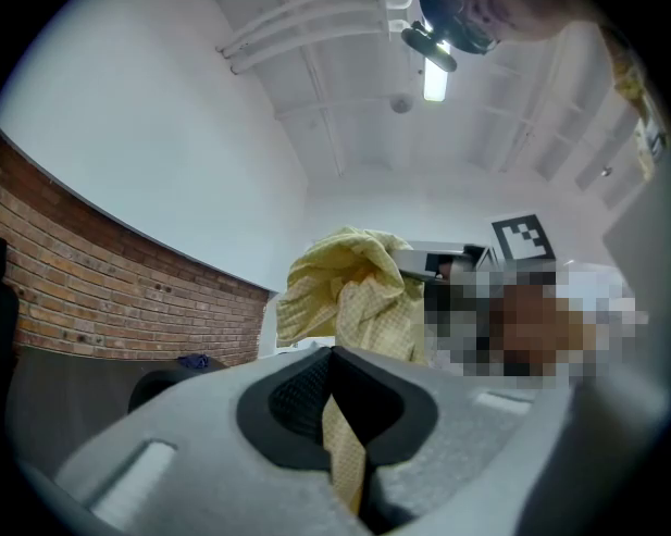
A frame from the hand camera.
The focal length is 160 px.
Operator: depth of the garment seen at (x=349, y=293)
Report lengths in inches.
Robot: 7.2 in.
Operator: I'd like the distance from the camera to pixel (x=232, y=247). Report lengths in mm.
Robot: 1091 mm.
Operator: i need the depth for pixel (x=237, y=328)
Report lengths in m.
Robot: 1.320 m.
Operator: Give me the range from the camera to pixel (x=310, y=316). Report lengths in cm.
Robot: 19.8 cm.
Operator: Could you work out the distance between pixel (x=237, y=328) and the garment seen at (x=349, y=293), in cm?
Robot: 155.5 cm.
